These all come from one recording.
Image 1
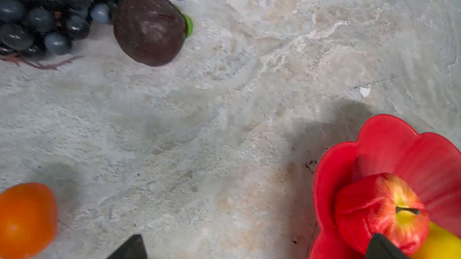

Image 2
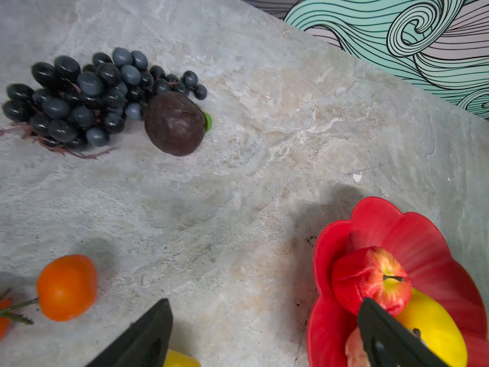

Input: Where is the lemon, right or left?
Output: Right
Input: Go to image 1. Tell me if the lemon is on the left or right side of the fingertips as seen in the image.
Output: Right
